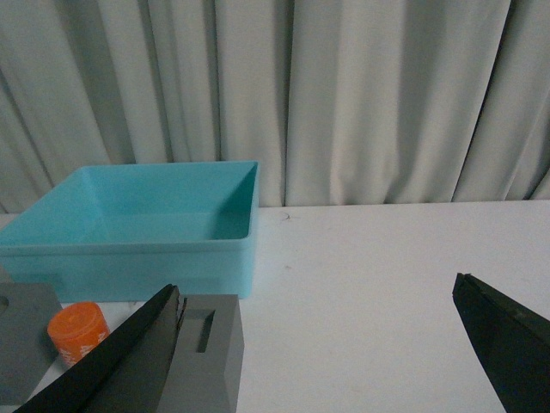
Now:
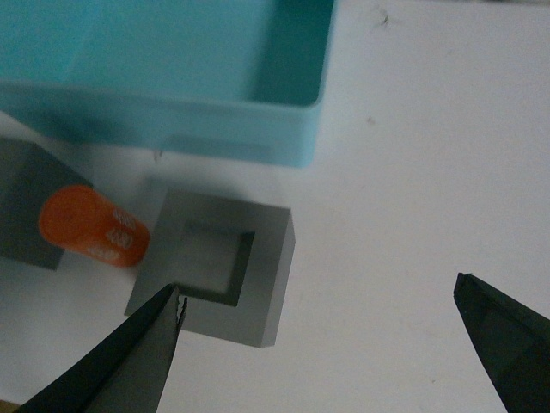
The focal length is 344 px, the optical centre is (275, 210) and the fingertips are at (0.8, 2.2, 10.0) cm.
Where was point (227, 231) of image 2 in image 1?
[195, 312]
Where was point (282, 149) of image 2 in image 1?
[228, 278]
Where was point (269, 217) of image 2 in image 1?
[223, 300]
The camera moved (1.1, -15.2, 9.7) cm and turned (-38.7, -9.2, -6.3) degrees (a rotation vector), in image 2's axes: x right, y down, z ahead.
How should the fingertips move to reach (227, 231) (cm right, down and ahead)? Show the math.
In image 1: (195, 312)
Lens distortion: small
Corrected for the turn = (195, 312) rotated by (38.7, 9.2, 6.3) degrees = (254, 63)
Shift in y = 63 - 231 = -168 px
Pixels from centre = 63 - 210 = -147 px
Depth = (focal length * move down - pixels from centre * move ahead) / shift = (344 * (-15.2) - (-147) * 9.7) / (-168) = (-5228.8 - (-1425.9)) / (-168) = -3802.9 / (-168) = 22.6 cm
Right of the camera = (x - centre x) * depth / focal length = (227 - 275) * 22.6 / 344 = -3.2 cm
Down from the camera = (y - centre y) * depth / focal length = (231 - 210) * 22.6 / 344 = 1.4 cm
Offset = (right, down, depth) - fingertips = (-3.2, 1.4, 22.6) - (0.8, 2.2, 10.0) = (-4.0, -0.8, 12.6) cm
Is that point where the fingertips would close? no
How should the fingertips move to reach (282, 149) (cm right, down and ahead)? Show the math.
In image 1: (228, 278)
Lens distortion: small
Corrected for the turn = (228, 278) rotated by (38.7, 9.2, 6.3) degrees = (290, 28)
Shift in y = 28 - 149 = -121 px
Pixels from centre = 28 - 210 = -182 px
Depth = (focal length * move down - pixels from centre * move ahead) / shift = (344 * (-15.2) - (-182) * 9.7) / (-121) = (-5228.8 - (-1765.4)) / (-121) = -3463.4 / (-121) = 28.6 cm
Right of the camera = (x - centre x) * depth / focal length = (282 - 275) * 28.6 / 344 = 0.6 cm
Down from the camera = (y - centre y) * depth / focal length = (149 - 210) * 28.6 / 344 = -5.1 cm
Offset = (right, down, depth) - fingertips = (0.6, -5.1, 28.6) - (0.8, 2.2, 10.0) = (-0.2, -7.3, 18.6) cm
Is that point where the fingertips would close? no
